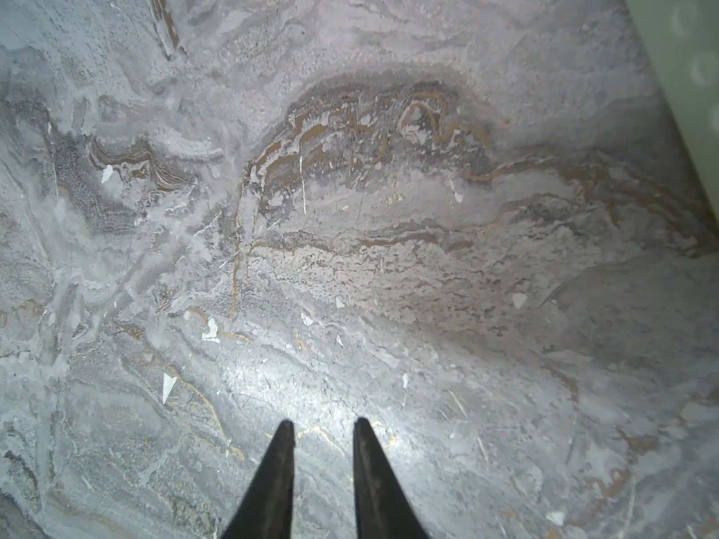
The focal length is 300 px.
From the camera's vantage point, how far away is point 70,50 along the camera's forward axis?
172 millimetres

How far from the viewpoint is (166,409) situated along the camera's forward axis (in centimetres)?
17.6

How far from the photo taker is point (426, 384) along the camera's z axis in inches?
5.63

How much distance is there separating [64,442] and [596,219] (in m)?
0.345

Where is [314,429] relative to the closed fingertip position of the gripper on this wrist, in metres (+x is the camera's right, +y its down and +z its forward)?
(-0.012, 0.029, 0.062)

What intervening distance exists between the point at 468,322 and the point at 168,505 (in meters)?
0.212

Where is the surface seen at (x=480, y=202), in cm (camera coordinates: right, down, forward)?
(4.9, -2.6, 13.3)

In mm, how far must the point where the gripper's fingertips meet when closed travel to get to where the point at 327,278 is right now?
71

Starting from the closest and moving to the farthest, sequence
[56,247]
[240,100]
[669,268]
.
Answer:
[669,268] → [240,100] → [56,247]

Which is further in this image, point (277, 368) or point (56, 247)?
point (56, 247)

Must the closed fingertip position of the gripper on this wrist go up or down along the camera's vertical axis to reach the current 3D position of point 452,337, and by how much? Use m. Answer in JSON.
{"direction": "up", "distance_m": 0.021}

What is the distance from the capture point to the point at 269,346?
0.519ft

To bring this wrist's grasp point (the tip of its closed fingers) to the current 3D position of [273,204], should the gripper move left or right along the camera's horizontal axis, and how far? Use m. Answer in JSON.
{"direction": "left", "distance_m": 0.032}

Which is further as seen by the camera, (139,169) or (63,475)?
(63,475)

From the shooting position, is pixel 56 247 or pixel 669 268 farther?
pixel 56 247

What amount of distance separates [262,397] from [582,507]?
147 millimetres

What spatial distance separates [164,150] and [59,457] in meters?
0.230

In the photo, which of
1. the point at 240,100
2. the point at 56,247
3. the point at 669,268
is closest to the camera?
the point at 669,268

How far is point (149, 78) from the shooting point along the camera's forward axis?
161mm

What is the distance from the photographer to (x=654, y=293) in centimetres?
12.4

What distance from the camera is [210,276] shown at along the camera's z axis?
16.2cm

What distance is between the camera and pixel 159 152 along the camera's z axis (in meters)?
0.163

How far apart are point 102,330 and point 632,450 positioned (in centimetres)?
28.1

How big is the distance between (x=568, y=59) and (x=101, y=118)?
24.6 centimetres

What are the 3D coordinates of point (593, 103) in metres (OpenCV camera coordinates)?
(0.086, -0.058, 0.122)

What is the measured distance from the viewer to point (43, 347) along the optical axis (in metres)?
0.197

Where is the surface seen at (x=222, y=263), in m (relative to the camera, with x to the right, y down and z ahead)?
(-0.077, -0.003, 0.160)
